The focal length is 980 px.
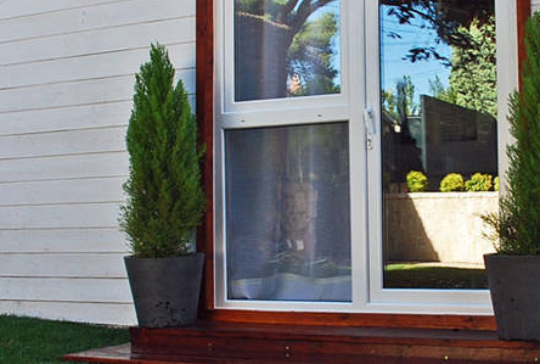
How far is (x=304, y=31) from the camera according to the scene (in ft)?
17.0

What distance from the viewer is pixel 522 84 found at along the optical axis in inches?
170

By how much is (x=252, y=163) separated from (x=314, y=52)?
683 mm

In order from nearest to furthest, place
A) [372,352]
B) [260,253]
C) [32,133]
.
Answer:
[372,352], [260,253], [32,133]

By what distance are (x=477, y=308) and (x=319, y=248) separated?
89cm

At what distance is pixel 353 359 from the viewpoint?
4435mm

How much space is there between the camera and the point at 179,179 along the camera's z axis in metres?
5.10

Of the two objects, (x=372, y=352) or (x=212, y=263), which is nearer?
(x=372, y=352)

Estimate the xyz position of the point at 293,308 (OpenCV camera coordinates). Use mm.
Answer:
(127, 660, 5124)

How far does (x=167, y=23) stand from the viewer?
5.68 meters

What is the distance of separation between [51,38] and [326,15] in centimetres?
192

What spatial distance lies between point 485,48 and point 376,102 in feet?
1.97

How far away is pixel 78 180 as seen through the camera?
5988 millimetres

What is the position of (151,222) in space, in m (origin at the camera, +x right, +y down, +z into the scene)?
(-0.60, 0.21, 5.08)

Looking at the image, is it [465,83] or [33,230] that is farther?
[33,230]

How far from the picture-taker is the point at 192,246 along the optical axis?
5427 mm

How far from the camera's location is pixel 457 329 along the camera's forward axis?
460 cm

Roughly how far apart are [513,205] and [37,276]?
317 cm

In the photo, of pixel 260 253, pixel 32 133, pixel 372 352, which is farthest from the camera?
pixel 32 133

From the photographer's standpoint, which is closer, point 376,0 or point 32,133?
point 376,0

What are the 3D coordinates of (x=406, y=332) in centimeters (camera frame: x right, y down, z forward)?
(64, 71, 457)

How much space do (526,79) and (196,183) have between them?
6.01 ft

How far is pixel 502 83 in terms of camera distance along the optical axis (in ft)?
15.2
